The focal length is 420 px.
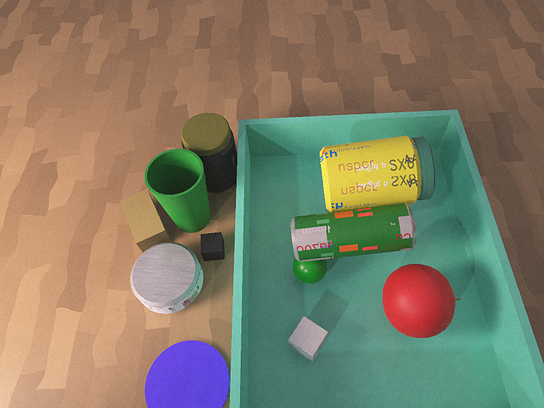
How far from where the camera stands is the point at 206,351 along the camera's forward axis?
49.1 cm

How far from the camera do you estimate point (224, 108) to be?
2.290 feet

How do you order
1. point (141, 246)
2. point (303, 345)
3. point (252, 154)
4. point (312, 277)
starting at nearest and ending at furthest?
point (303, 345) < point (312, 277) < point (141, 246) < point (252, 154)

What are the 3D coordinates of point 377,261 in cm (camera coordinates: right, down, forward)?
(13.6, 7.4, 54.0)

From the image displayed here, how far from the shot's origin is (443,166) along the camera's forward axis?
1.989 feet

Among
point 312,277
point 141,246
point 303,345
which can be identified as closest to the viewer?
point 303,345

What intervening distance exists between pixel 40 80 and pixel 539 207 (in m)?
0.834

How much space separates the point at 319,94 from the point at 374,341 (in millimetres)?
408

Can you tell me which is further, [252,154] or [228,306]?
[252,154]

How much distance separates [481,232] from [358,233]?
0.161 m

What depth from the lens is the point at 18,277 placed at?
556 mm

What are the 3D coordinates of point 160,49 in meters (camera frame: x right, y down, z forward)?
(-0.209, -0.287, 0.784)

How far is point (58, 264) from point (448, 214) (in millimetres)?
531

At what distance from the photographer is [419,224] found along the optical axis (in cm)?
56.5

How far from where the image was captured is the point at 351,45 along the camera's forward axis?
765mm

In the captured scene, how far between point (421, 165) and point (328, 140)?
0.181 metres

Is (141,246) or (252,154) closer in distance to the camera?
(141,246)

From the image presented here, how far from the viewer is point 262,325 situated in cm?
50.5

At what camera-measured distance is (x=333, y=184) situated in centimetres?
46.4

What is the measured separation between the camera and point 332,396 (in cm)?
46.0

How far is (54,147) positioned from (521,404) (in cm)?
71.3

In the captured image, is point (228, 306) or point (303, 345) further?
point (228, 306)

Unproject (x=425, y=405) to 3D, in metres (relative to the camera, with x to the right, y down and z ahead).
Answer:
(0.165, 0.217, 0.452)
